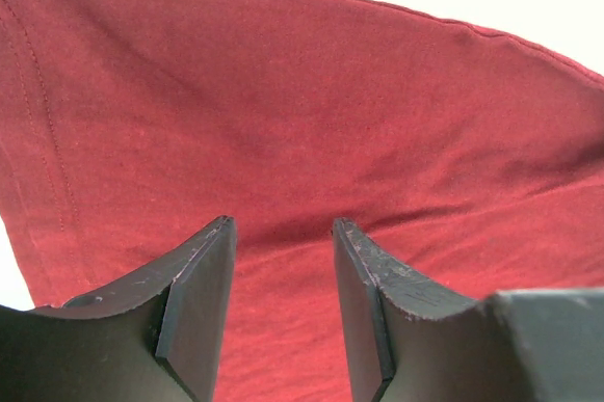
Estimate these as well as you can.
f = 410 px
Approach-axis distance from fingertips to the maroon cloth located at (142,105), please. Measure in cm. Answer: 4.7 centimeters
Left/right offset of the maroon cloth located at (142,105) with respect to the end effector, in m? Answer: left 0.058 meters
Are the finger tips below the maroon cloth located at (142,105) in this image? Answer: yes
